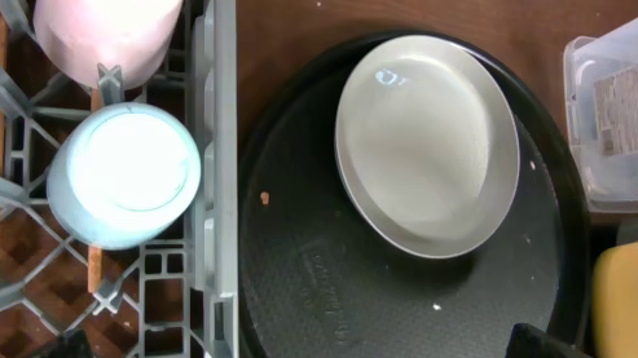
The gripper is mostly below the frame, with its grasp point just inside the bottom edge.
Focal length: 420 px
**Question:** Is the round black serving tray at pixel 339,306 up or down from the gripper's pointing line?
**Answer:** Down.

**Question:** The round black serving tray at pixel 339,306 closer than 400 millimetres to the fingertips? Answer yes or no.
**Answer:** Yes.

